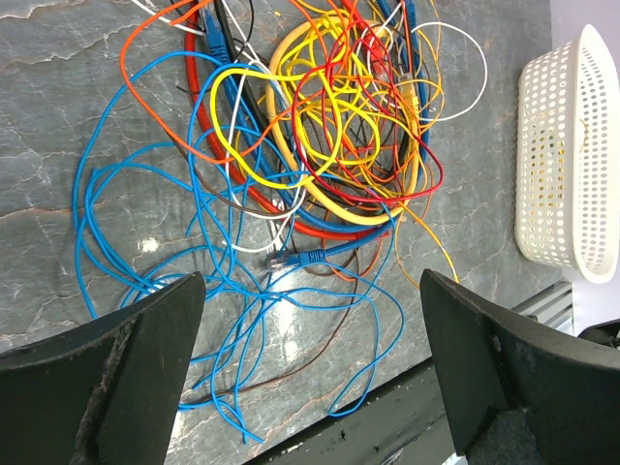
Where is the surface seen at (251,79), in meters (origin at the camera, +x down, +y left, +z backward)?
(-0.105, 0.044, -0.257)

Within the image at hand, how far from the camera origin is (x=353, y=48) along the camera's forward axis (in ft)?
1.026

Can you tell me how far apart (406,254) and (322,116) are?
16.9cm

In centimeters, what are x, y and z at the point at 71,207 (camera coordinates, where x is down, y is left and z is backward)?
(-1.3, 12.5, -19.3)

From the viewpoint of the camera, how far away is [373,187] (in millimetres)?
297

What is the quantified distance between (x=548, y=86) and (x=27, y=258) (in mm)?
607

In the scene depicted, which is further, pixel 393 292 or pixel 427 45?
pixel 427 45

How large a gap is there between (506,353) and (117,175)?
20.3 centimetres

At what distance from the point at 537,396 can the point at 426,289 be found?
72 mm

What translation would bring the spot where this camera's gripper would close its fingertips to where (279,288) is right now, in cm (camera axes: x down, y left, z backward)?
(2.1, 2.5, -12.8)

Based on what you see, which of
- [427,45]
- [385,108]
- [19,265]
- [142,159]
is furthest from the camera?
[427,45]

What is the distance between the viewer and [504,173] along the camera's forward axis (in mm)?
532

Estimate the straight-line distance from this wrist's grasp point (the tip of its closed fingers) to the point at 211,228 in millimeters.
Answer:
116

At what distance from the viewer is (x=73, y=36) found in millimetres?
193

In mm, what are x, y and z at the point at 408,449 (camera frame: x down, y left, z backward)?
(215, -92, -375)

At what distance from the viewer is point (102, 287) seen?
7.93 inches

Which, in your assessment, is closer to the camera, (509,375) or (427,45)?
(509,375)

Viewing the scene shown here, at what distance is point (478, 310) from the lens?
10.1cm

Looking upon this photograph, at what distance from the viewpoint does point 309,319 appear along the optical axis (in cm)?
29.7

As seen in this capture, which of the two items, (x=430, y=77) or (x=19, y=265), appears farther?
(x=430, y=77)

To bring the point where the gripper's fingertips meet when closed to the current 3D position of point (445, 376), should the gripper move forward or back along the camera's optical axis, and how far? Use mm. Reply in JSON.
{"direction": "back", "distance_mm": 27}

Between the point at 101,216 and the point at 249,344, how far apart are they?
0.125 m

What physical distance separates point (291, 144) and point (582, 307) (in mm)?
735

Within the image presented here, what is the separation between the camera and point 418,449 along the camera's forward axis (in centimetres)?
38.5

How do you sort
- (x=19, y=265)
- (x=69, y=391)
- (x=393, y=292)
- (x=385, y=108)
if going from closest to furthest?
1. (x=69, y=391)
2. (x=19, y=265)
3. (x=385, y=108)
4. (x=393, y=292)

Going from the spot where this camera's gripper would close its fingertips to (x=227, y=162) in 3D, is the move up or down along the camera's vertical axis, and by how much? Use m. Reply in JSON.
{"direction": "up", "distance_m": 0.061}

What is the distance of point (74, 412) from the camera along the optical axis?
0.070 meters
